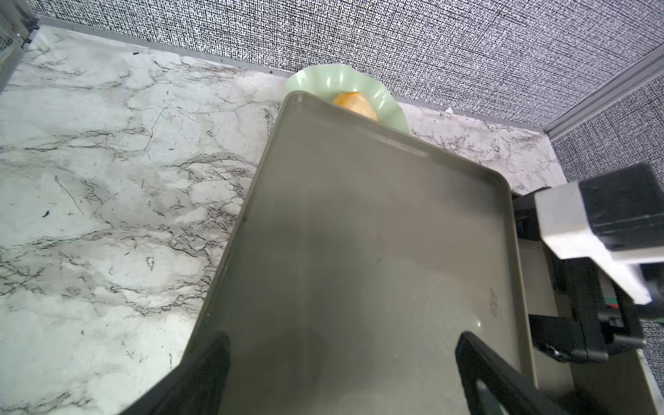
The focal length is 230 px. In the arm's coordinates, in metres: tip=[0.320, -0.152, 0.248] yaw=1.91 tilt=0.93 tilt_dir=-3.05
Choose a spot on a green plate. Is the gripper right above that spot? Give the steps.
Green plate: at (323, 77)
Spot straight below the gripper: (318, 336)
Offset right in the image ≈ 0.033 m
Offset up in the image ≈ 0.373 m
Image right, in the arm's axes = (cos(yaw), sin(yaw)) = (cos(1.91), sin(1.91)) = (-0.333, 0.943)
Image up, in the arm's axes = (-sin(yaw), cos(yaw)) = (-0.943, -0.333)
Move = offset right * image right + offset up * image up = 0.033 * (-0.333, 0.943) + 0.373 * (-0.943, -0.333) = (-0.363, -0.093) m
New position = tip + move = (0.320, -0.152) + (-0.363, -0.093) = (-0.043, -0.245) m
Length of the move = sqrt((-0.363)^2 + (-0.093)^2) = 0.375 m
Lined up (within 0.02 m)? 0.375 >= 0.02, so no
